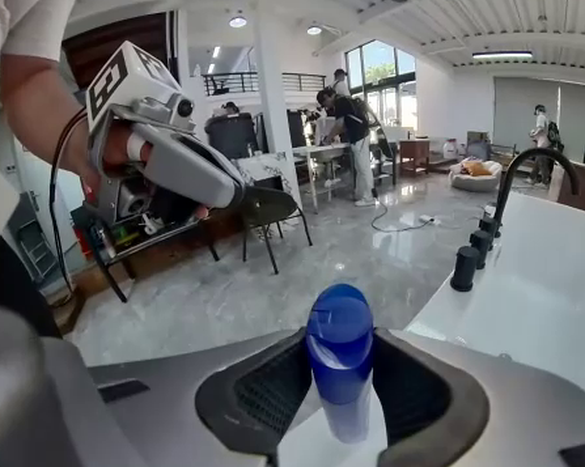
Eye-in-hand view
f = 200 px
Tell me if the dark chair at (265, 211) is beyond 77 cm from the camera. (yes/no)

Yes

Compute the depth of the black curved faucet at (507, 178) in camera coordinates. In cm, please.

31.7 cm

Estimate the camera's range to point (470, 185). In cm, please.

223.0 cm

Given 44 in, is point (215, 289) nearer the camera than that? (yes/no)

No

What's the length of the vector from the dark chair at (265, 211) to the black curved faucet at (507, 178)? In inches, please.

52.0 in

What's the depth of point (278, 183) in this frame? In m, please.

1.982 m

